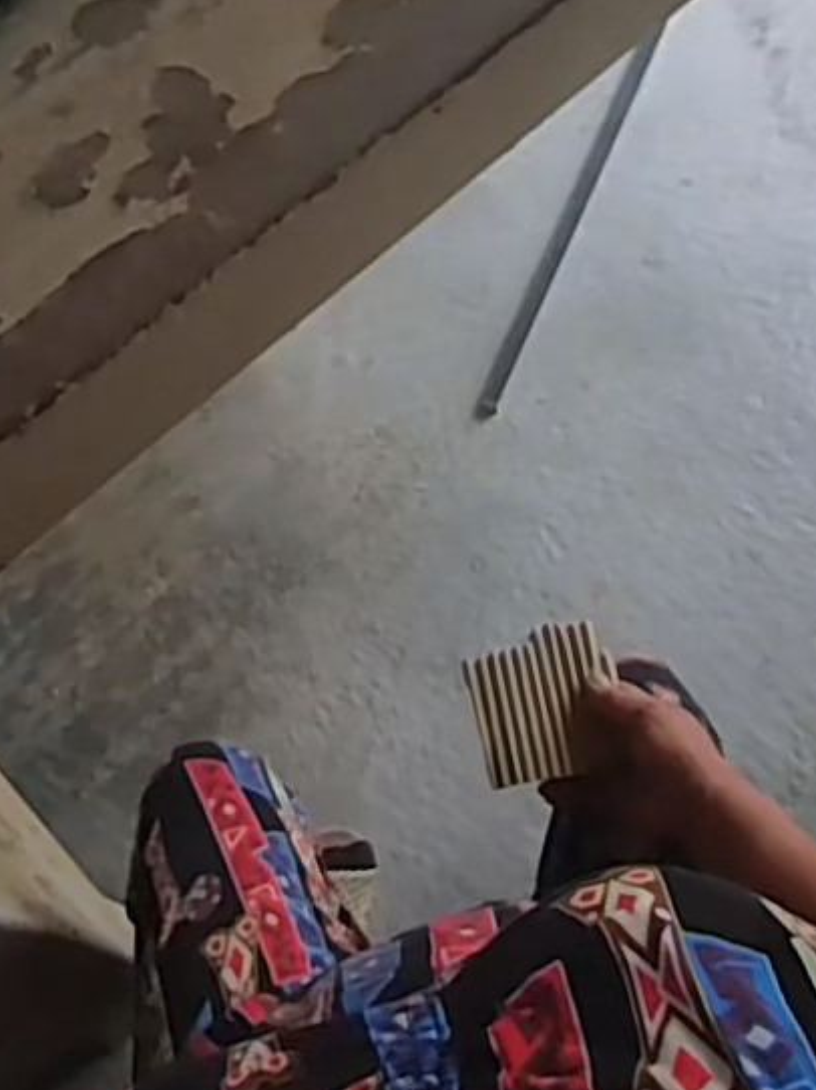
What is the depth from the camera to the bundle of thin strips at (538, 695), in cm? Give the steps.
Edges: (533, 629), (569, 777)
Actual size across the view ≈ 9.8 cm
Size in pixels = √((569 - 533)² + (777 - 629)²) = 152 px
Focal length ≈ 1140 px
Distance from the camera = focal length × actual size / size in pixels = 1140 × 9.8 / 152 = 73.5 cm
